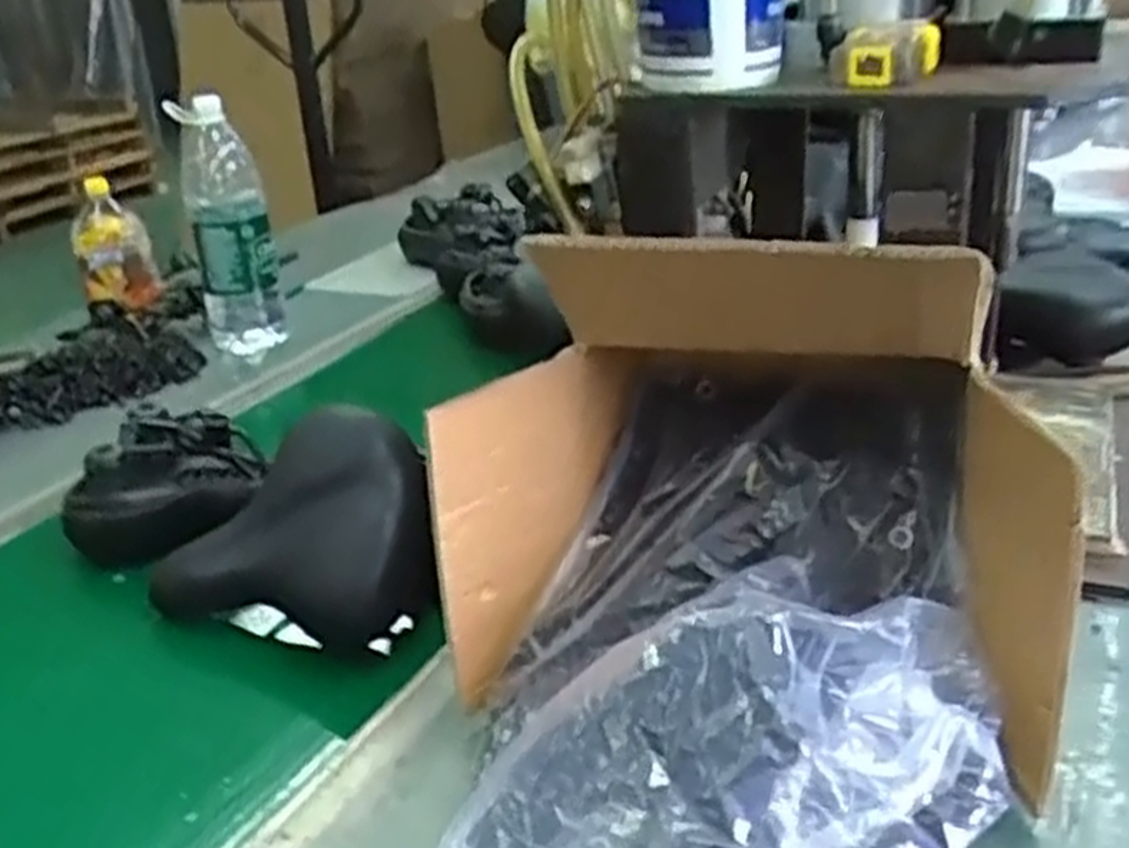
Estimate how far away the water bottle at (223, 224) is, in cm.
145.2
